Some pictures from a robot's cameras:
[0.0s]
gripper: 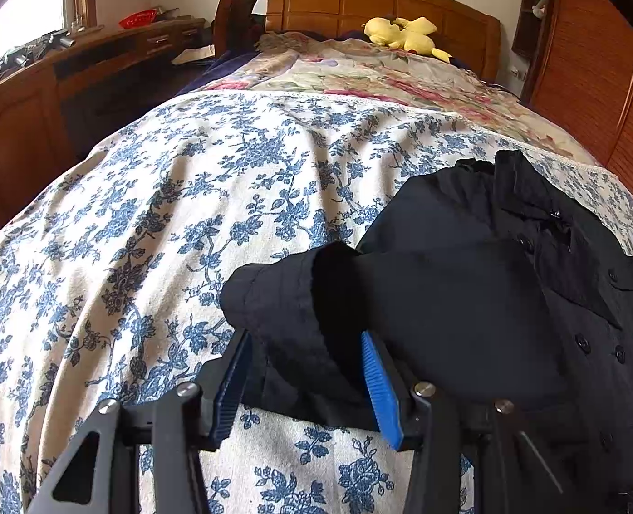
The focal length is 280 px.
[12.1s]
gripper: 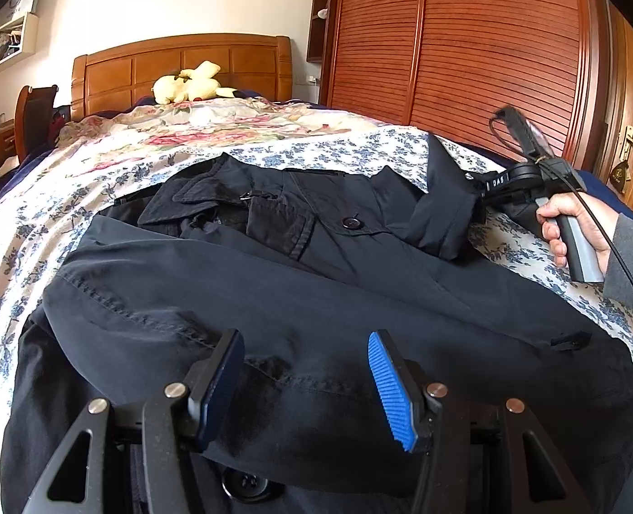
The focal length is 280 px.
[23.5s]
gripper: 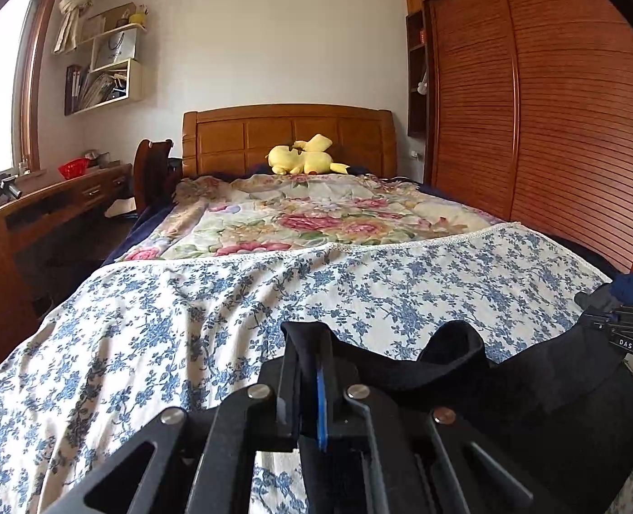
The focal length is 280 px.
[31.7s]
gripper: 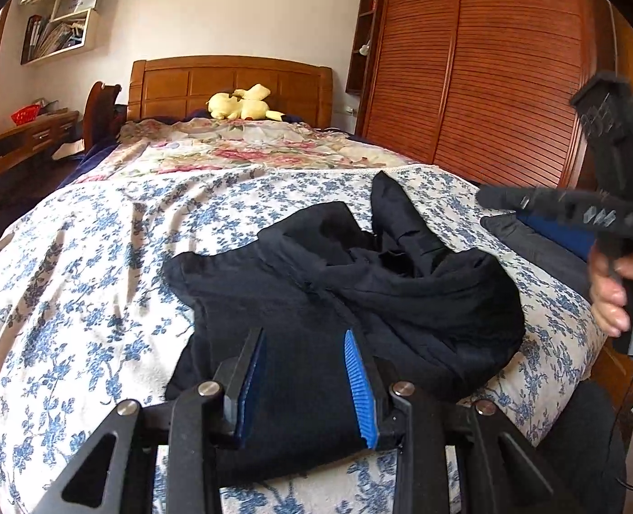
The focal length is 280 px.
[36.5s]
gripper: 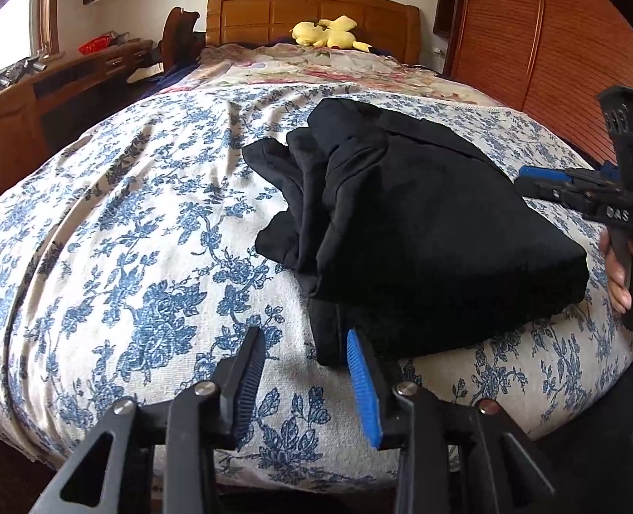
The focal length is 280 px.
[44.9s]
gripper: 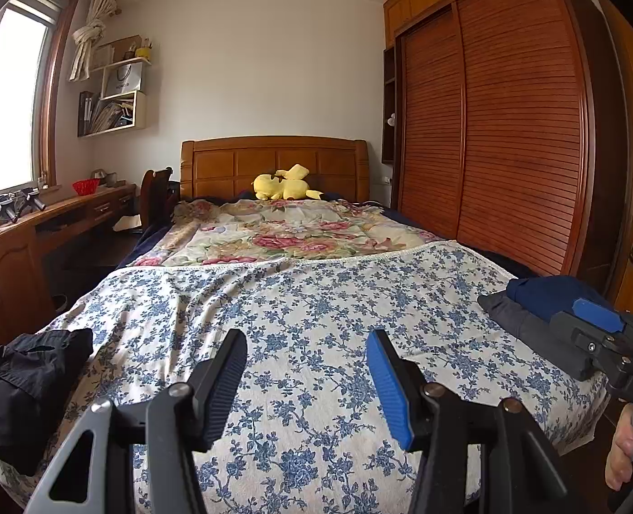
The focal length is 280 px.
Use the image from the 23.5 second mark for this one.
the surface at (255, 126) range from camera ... 1618 mm
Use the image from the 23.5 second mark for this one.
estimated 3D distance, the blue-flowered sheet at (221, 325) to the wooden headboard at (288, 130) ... 1548 mm
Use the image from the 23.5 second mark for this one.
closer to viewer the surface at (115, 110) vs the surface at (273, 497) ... the surface at (273, 497)
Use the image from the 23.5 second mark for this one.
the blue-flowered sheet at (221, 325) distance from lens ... 421 mm
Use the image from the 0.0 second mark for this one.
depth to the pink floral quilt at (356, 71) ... 790 mm
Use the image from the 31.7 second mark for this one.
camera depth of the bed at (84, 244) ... 341 mm
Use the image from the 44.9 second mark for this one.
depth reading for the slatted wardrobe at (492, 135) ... 949 mm
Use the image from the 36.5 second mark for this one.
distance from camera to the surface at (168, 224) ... 213 mm
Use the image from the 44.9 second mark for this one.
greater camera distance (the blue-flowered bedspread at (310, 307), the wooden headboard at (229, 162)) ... the wooden headboard
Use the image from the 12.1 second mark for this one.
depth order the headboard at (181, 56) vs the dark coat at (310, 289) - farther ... the headboard
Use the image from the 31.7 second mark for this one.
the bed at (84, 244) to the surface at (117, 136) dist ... 1164 mm
